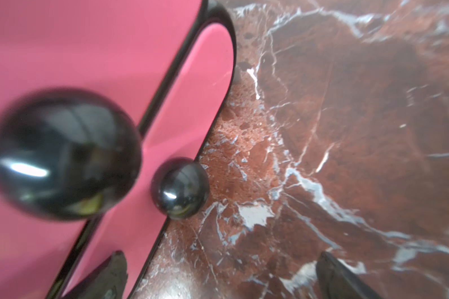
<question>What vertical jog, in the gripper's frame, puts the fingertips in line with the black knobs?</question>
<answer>Up: 3.2 cm.</answer>
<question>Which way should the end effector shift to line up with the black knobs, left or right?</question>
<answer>Left.</answer>
